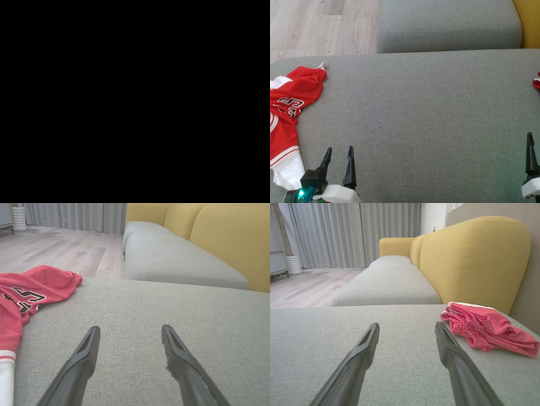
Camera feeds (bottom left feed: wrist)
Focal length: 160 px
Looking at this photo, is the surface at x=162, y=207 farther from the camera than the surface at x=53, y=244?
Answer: Yes.
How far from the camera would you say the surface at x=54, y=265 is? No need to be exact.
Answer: Approx. 1.5 meters.
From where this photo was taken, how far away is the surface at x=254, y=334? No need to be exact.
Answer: Approx. 0.3 meters.
